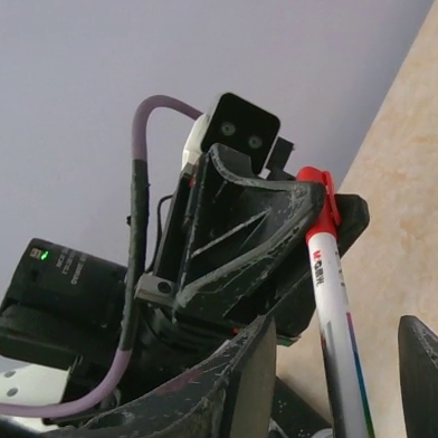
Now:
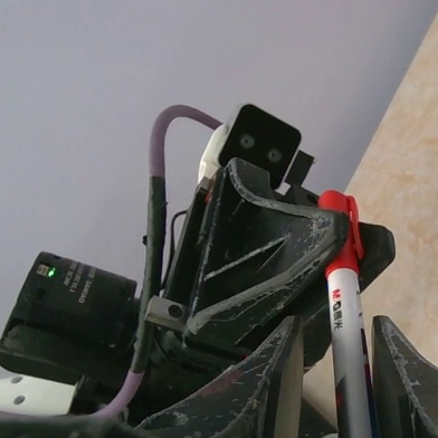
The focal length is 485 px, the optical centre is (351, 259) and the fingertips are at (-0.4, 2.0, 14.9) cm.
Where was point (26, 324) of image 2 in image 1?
[20, 304]
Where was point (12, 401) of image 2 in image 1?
[6, 393]
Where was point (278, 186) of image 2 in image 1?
[260, 171]
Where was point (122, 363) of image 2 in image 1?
[113, 343]
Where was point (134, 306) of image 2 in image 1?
[123, 286]
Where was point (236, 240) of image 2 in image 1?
[220, 220]
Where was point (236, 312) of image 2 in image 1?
[222, 283]
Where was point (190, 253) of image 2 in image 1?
[177, 234]
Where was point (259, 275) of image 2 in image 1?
[243, 248]
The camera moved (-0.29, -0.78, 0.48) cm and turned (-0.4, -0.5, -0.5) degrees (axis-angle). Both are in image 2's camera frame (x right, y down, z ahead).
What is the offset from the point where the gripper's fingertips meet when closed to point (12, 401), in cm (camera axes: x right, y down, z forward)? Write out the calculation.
Same point in image 1: (6, 393)
Lens distortion: small
Corrected for the turn = (6, 393) rotated by (0.4, 0.5, 0.5) degrees = (12, 386)
Parallax in y = 386 - 401 = -15 px
Pixels from centre = 386 - 259 = 127 px
Depth = (focal length * move down - pixels from centre * move ahead) / parallax = (485 * (-0.78) - 127 * 0.48) / (-15) = (-378.3 - 60.96) / (-15) = -439.26 / (-15) = 29.3 cm
Right of the camera ≈ -20.8 cm
Down from the camera ≈ 8.7 cm
From the fingertips = (right, down, depth) - fingertips = (-20.8, 8.7, 29.3) - (-0.4, 2.0, 14.9) = (-20.4, 6.7, 14.4) cm
Between the fingers? no
